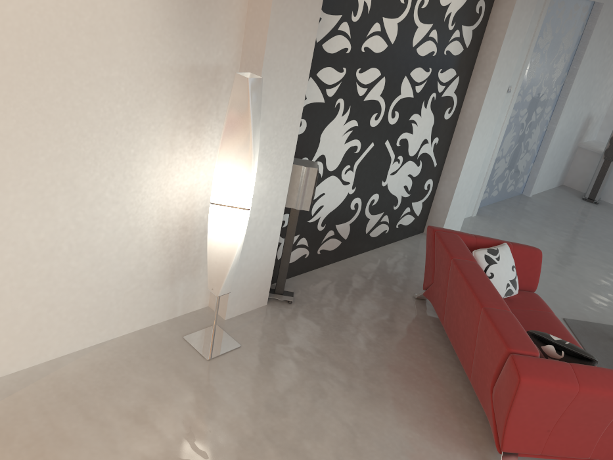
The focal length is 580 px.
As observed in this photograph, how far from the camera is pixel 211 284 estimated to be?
3.64 meters

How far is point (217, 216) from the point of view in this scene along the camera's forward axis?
3353 mm

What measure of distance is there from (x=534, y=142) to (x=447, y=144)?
2.35m

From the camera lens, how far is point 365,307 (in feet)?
15.2

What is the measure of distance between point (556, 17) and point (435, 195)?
244cm

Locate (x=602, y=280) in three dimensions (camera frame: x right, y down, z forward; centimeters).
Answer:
(298, 51, 591)

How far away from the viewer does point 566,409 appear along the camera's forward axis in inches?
123

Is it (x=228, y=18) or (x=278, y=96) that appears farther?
(x=278, y=96)

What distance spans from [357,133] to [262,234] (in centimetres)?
122

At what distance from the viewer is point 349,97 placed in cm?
436

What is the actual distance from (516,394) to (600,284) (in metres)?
3.34

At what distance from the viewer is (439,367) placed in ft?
13.4

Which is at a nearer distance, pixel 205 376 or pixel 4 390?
pixel 4 390

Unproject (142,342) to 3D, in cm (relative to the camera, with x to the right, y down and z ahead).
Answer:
(-106, 72, 374)

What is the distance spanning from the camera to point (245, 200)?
331 cm

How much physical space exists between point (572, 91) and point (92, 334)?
21.1 ft

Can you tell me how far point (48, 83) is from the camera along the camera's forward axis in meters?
2.74

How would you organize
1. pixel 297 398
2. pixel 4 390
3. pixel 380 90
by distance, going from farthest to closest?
pixel 380 90 → pixel 297 398 → pixel 4 390

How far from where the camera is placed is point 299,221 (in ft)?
15.0

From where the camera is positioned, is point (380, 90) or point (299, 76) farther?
point (380, 90)

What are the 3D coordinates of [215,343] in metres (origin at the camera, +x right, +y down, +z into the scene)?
(-0.61, 0.75, 3.86)

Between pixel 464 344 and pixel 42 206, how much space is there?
2.68 m

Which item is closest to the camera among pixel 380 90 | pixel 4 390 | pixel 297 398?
pixel 4 390
